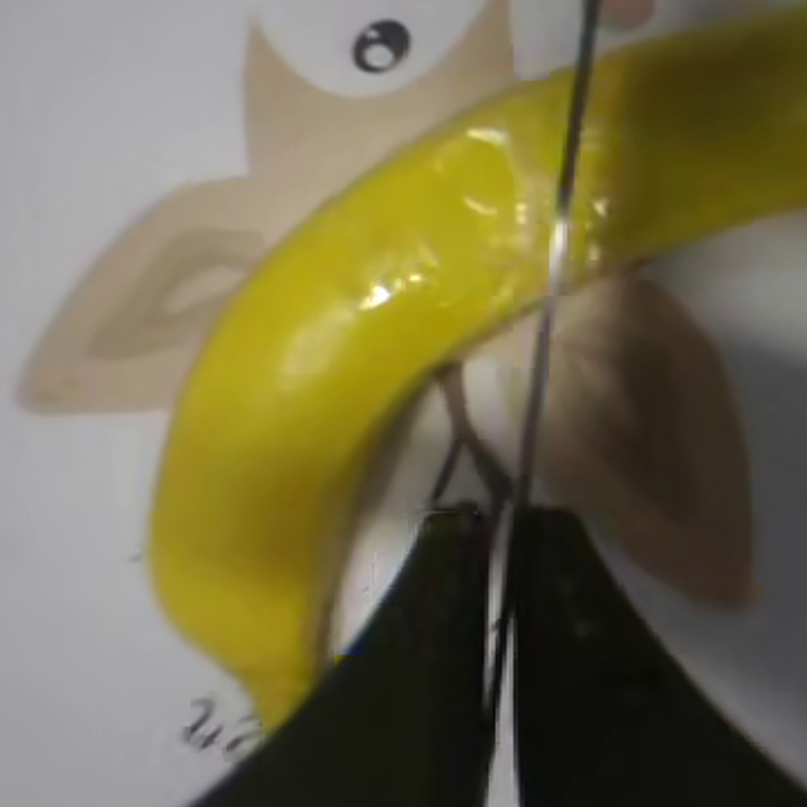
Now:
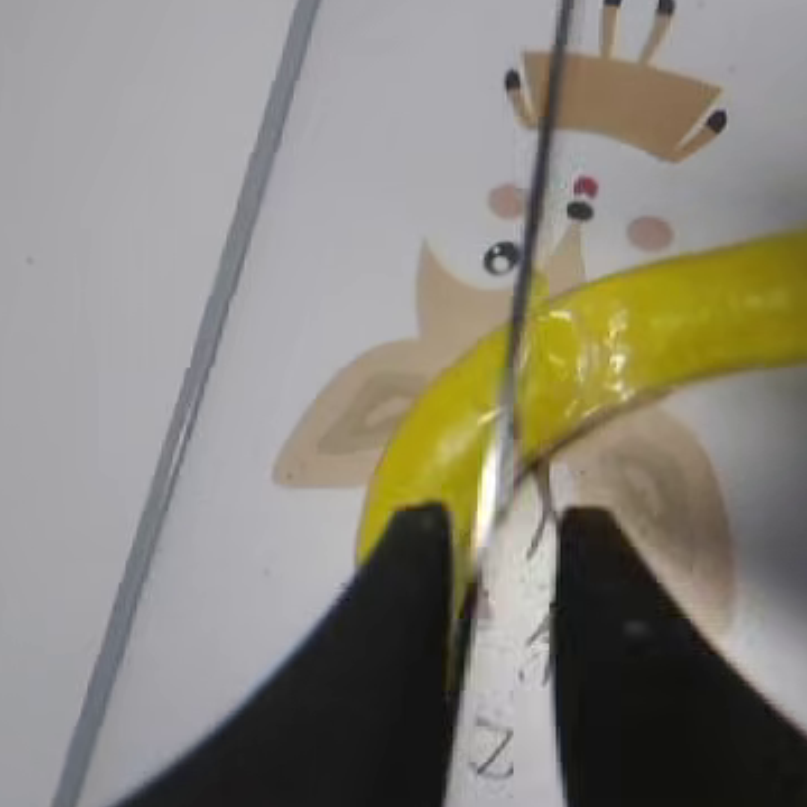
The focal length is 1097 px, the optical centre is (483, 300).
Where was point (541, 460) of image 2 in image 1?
[452, 364]
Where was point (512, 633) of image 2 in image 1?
hidden
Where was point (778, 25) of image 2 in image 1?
out of view
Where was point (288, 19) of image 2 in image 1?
out of view
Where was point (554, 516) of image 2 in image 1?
[469, 447]
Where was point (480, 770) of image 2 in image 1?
out of view
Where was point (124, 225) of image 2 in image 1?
out of view
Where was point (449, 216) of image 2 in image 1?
out of view
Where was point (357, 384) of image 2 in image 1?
[153, 249]
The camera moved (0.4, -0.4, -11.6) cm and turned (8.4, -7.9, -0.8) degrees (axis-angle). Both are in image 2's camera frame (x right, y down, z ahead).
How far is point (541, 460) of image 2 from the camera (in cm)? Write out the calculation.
Match in image 1: (452, 364)
Lens distortion: small
Without the rotation = (452, 364) rotated by (-8.4, 7.9, 0.8) degrees = (603, 530)
Shift in y = 530 - 460 = 70 px
Pixels from centre = 530 - 300 = 230 px
Depth = (focal length × move down - pixels from centre × move ahead) / shift = (1097 × (-0.4) - 230 × (-11.6)) / 70 = (-438.8 - (-2668)) / 70 = 2229.2 / 70 = 31.8 cm
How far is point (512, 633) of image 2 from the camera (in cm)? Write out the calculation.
Match in image 1: hidden, so can't triangulate
Depth ≈ 31.5 cm
